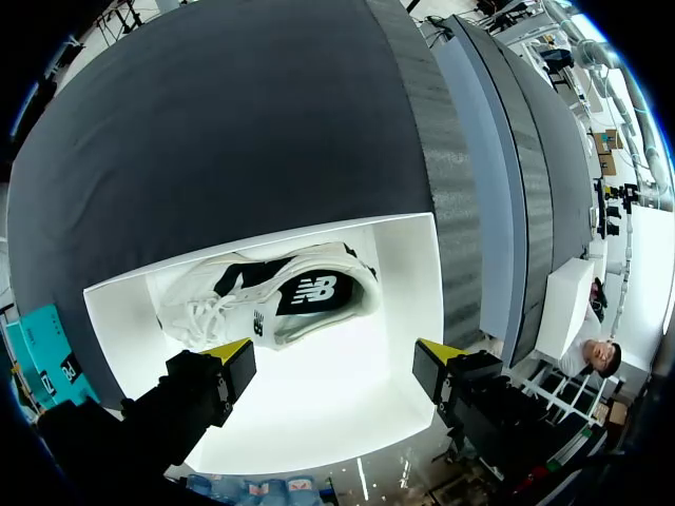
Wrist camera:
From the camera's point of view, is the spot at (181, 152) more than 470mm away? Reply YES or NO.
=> NO.
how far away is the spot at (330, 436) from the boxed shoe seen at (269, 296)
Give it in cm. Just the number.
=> 25.4
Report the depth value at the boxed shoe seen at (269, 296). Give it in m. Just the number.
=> 0.196
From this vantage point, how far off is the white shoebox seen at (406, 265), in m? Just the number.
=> 0.254
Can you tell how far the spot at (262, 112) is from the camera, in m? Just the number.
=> 0.266
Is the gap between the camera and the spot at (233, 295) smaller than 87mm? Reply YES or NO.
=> NO.
